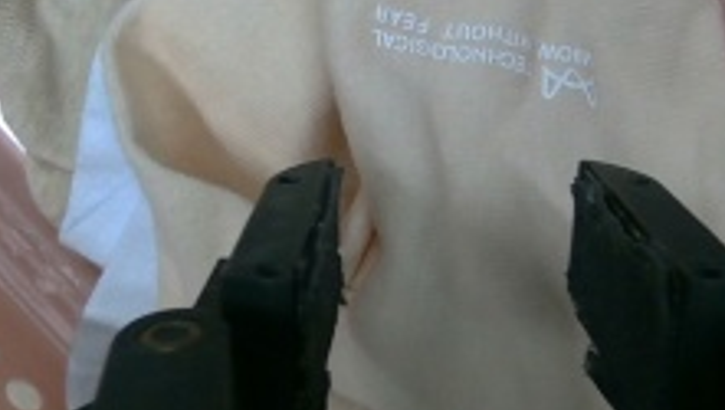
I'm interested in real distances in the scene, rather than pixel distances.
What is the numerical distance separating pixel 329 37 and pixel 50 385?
10.8cm

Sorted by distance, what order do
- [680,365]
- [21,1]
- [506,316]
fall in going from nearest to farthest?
[680,365]
[506,316]
[21,1]

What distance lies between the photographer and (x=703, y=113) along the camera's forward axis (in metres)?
0.130

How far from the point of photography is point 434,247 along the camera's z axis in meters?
0.117

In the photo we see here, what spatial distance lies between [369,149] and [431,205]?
0.014 meters

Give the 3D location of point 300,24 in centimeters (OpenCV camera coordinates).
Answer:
(-1.1, -3.3, 12.8)

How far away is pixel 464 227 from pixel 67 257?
0.108 m

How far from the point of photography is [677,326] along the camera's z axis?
0.069m

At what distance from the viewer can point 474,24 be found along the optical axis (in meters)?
0.122

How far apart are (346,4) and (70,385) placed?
0.346 ft

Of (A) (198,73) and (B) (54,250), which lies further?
(B) (54,250)

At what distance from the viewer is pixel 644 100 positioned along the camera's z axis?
0.418ft

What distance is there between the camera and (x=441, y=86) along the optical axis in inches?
4.72

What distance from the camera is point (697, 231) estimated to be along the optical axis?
7.6cm

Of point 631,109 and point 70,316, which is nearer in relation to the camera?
point 631,109

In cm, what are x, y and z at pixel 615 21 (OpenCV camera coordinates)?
(4.7, -3.4, 12.8)

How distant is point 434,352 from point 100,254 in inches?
3.24

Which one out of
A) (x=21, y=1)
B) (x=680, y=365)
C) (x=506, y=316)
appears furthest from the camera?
(x=21, y=1)

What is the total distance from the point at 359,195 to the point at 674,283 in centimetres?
6.5

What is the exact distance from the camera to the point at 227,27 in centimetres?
12.8

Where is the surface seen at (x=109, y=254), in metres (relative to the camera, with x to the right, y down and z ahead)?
(-0.055, 0.011, 0.159)

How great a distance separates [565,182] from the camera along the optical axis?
0.396 feet

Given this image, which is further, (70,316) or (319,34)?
(70,316)
